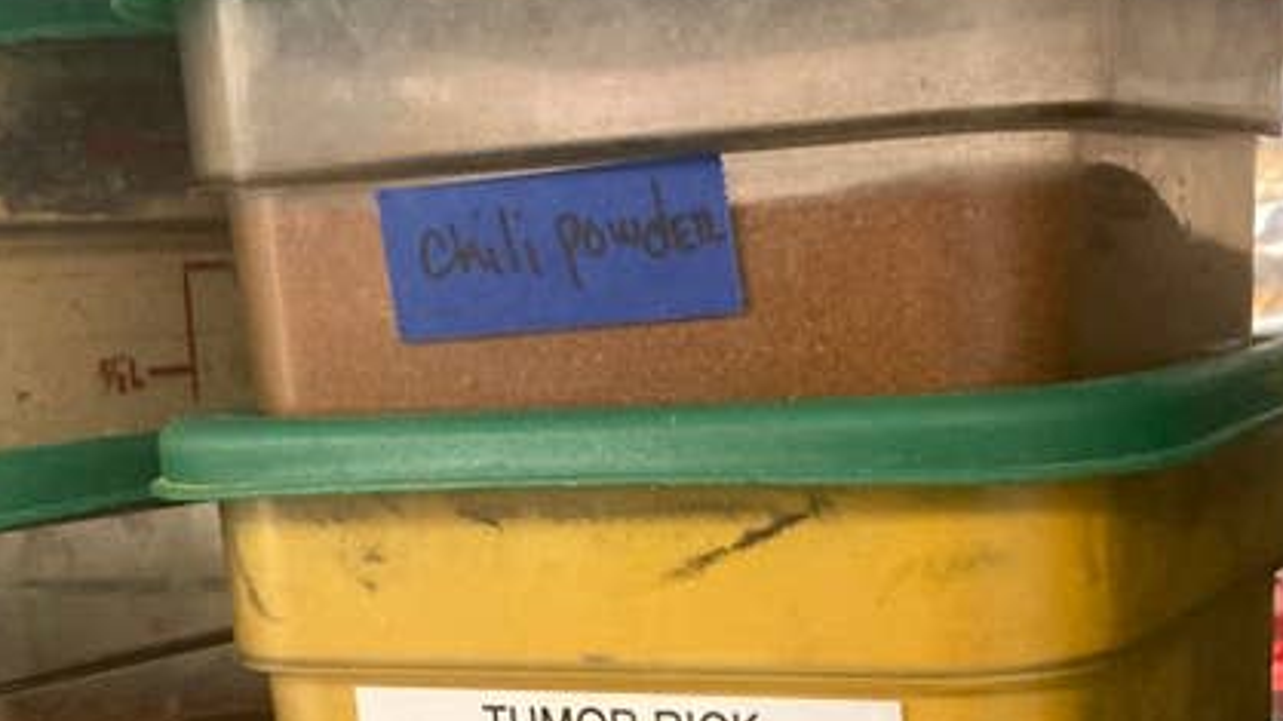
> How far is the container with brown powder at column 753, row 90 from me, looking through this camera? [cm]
~55.5 cm
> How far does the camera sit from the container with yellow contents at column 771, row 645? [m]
~0.565 m
